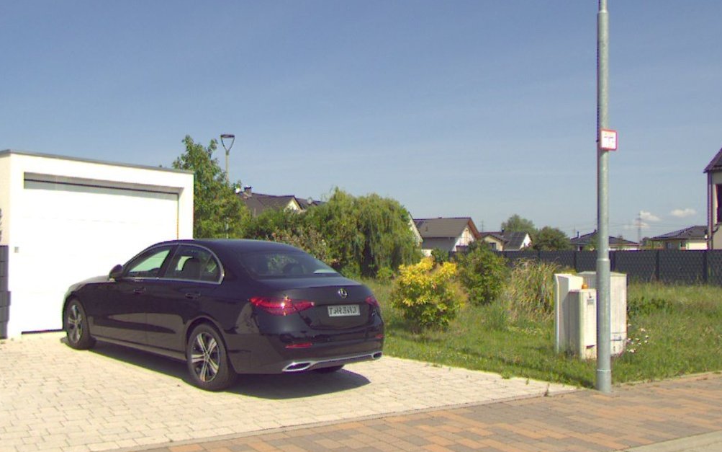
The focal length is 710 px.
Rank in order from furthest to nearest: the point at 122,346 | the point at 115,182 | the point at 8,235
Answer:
the point at 115,182, the point at 8,235, the point at 122,346

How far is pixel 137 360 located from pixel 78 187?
3.69 meters

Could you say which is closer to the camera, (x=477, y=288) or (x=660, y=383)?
(x=660, y=383)

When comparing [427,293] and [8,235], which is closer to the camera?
[8,235]

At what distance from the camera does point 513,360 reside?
883 cm

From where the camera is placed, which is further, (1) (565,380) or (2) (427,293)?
(2) (427,293)

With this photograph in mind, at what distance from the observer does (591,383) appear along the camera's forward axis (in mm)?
7671

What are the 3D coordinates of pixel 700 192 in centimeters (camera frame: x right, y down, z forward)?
(1968, -187, 4450)

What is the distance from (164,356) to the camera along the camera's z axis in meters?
8.11

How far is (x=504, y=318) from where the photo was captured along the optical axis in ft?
42.5

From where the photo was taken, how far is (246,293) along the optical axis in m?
6.54

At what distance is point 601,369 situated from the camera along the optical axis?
25.2 feet

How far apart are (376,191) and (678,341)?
43.5 metres

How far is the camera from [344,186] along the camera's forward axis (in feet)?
180

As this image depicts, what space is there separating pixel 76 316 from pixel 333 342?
3.90 metres

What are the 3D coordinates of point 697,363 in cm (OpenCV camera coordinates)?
(405, 162, 917)

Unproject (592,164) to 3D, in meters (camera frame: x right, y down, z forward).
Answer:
(2.37, -0.62, 7.73)

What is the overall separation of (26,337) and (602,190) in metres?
7.23

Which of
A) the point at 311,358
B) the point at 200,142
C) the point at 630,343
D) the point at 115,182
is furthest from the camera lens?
the point at 200,142

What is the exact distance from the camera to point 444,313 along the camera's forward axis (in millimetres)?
11942

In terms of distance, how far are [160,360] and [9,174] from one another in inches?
144

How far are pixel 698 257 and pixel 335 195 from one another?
24.1m

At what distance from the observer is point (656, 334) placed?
35.2ft
